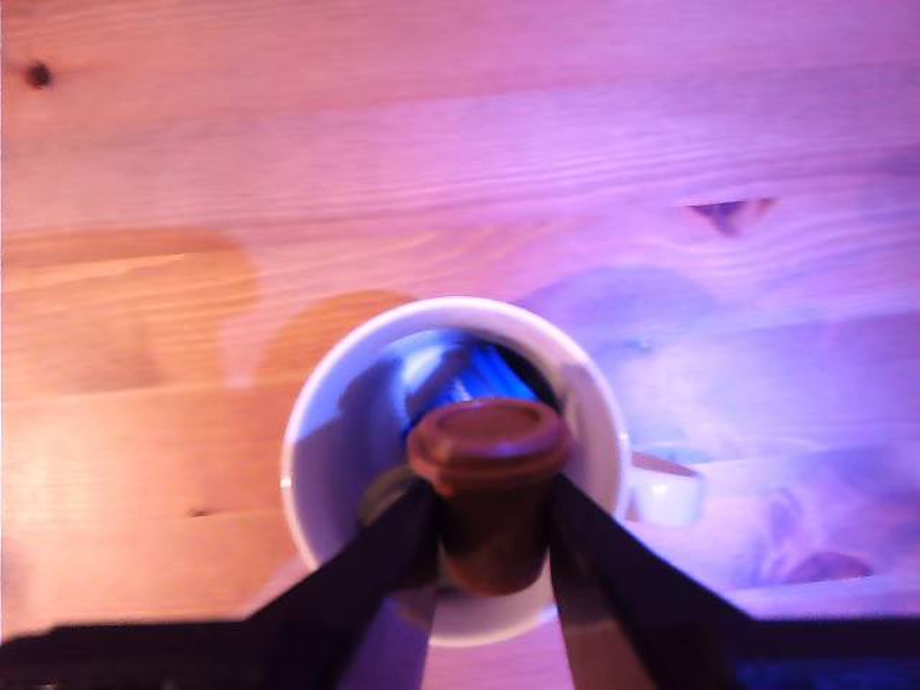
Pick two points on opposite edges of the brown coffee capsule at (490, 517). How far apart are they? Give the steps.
Physical size ≈ 3.7 cm
Edge pixels: (490, 398), (490, 594)
Apparent size = 594 - 398 = 196 px
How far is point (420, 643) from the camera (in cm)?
10.4
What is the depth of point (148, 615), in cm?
23.2
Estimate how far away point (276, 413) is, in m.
0.234
